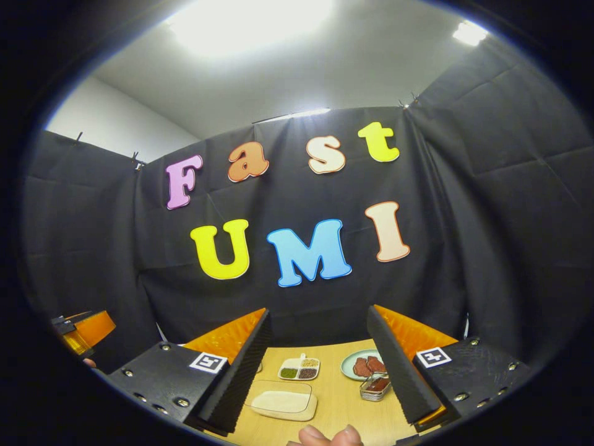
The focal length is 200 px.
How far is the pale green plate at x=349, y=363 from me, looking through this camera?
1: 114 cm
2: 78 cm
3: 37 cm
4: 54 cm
4: 54 cm
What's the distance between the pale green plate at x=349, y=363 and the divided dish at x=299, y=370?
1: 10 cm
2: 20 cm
2: 20 cm
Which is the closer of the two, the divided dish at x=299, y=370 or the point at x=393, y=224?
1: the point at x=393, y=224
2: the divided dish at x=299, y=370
2: the divided dish at x=299, y=370
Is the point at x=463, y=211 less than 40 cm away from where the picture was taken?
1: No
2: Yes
1: No
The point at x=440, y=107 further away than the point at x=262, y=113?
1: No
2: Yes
1: No
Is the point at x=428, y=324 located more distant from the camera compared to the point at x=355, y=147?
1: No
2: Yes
1: No
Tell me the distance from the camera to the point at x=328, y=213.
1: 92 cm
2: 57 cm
1: 92 cm
